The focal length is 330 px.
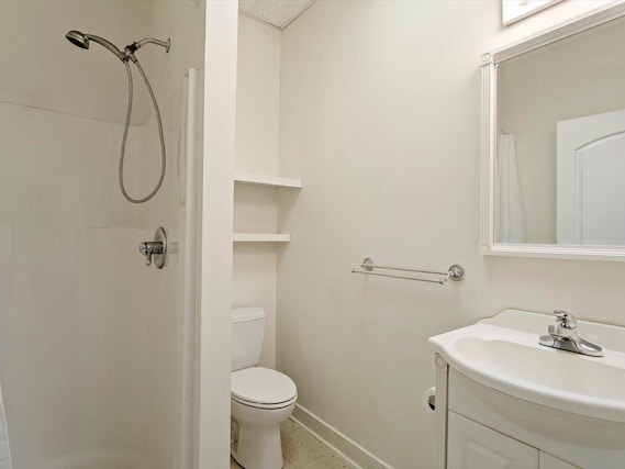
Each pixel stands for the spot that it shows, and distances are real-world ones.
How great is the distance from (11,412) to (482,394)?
2.05 m

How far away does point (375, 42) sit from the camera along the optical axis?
1730 mm

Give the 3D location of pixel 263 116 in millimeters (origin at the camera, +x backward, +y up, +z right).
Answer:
(-2332, 827, -349)

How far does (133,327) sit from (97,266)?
393mm

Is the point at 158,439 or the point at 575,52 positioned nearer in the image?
the point at 575,52

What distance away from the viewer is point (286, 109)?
2331mm

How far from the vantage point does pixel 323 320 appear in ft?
6.59

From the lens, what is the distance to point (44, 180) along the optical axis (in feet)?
5.48

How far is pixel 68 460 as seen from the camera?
1.68m

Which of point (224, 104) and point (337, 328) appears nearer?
point (224, 104)

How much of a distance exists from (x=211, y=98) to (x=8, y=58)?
4.34 ft

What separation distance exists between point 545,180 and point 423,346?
0.82 metres

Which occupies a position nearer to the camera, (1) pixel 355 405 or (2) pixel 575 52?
(2) pixel 575 52

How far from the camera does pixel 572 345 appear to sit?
3.20 ft

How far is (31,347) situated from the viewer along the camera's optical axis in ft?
5.33

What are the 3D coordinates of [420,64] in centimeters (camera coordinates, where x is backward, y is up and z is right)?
(-152, 78, 49)

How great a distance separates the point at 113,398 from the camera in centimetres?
182

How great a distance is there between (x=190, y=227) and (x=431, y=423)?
1281 mm

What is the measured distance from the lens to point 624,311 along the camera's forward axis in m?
1.00

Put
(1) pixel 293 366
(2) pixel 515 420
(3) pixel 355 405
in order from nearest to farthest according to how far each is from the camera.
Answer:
(2) pixel 515 420 < (3) pixel 355 405 < (1) pixel 293 366

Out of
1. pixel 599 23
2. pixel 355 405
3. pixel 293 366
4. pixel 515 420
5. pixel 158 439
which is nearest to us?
pixel 515 420

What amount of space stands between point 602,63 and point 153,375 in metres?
2.16

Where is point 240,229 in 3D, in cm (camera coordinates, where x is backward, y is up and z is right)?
(-223, 4, -49)
